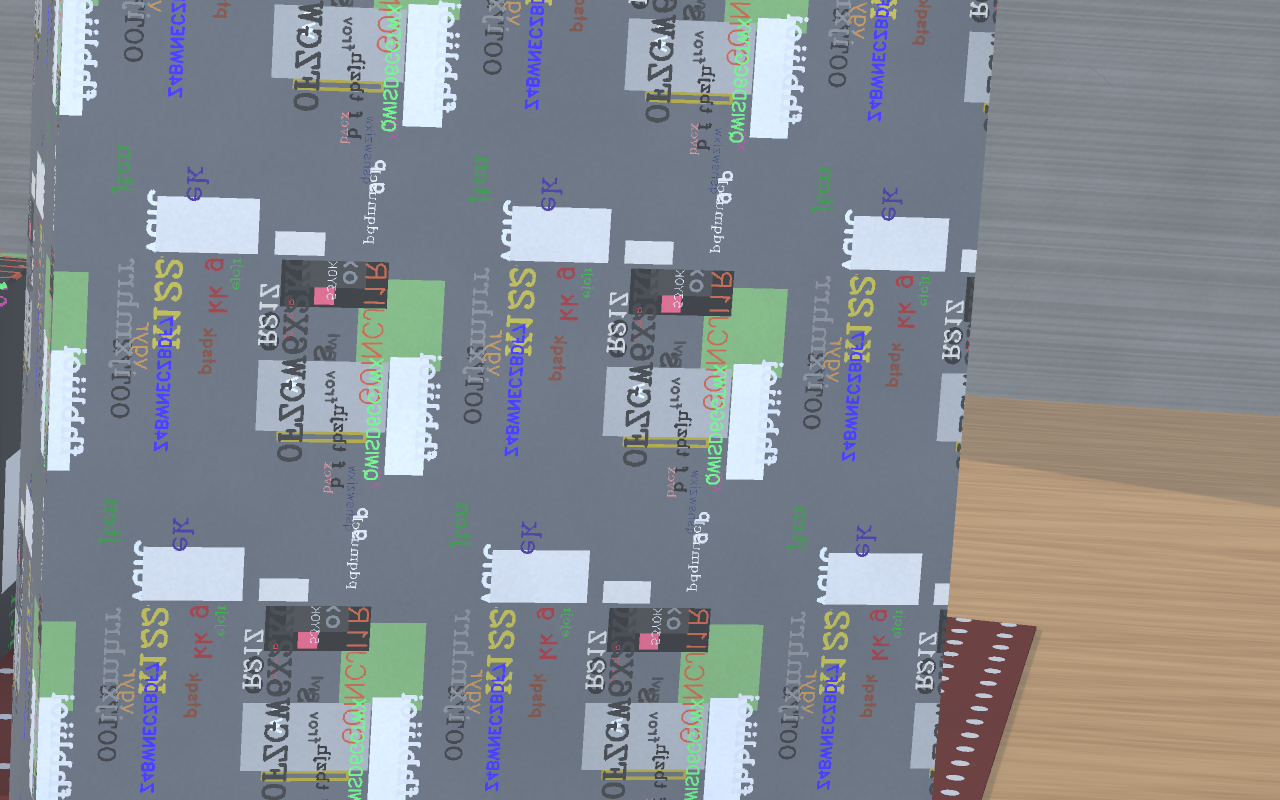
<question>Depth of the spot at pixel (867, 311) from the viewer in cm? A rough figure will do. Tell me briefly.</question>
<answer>It's roughly 69 centimetres from the lens.</answer>
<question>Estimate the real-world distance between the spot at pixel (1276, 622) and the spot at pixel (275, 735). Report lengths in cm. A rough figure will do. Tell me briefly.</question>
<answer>Around 42 centimetres.</answer>
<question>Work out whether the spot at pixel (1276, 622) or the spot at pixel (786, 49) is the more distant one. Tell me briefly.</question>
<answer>Looks like the spot at pixel (1276, 622).</answer>
